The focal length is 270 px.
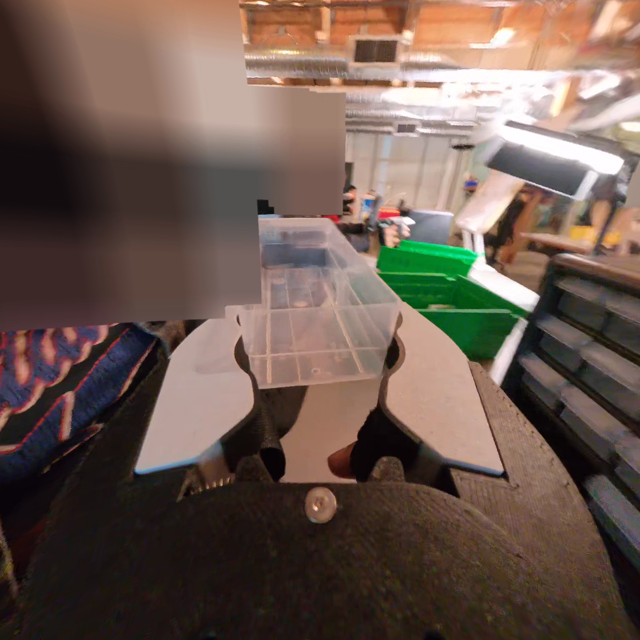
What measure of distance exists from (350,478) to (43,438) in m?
0.254

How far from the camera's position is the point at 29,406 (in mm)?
206

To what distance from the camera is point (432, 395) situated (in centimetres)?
7.7

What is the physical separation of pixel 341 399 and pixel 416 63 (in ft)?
16.380

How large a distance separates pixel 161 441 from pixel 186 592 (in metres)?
0.032

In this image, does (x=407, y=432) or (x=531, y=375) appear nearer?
(x=407, y=432)

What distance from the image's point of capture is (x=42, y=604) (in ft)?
0.136

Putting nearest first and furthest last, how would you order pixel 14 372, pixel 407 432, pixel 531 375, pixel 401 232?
pixel 407 432, pixel 14 372, pixel 531 375, pixel 401 232

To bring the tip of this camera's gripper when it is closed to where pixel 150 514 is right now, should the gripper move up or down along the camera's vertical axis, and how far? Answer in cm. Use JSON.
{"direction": "down", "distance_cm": 4.6}

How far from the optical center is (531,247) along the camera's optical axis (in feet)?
8.734

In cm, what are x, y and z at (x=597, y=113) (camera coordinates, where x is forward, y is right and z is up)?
(429.2, 444.1, 330.1)

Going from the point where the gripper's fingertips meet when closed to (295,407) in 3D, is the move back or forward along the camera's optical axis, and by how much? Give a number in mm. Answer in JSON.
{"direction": "forward", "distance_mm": 195}

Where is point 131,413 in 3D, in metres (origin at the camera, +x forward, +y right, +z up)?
(0.071, -0.050, -0.025)

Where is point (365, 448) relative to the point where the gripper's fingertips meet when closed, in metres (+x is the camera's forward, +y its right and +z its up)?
(0.119, 0.045, -0.134)

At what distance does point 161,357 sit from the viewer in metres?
0.317

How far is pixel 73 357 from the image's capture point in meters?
0.238

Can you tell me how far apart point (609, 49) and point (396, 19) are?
2732 mm

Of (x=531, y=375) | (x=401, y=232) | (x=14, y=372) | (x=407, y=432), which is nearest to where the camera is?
(x=407, y=432)

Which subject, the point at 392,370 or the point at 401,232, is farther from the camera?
the point at 401,232

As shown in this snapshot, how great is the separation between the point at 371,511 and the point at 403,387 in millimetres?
37

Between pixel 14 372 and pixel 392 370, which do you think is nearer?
pixel 392 370

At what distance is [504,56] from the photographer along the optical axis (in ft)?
11.566

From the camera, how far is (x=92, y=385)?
246 millimetres

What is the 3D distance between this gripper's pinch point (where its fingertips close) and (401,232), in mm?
912

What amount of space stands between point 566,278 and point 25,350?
1.601 ft

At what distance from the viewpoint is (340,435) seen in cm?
31.8

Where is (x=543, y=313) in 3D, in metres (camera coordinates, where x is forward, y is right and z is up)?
(0.292, 0.243, 0.007)
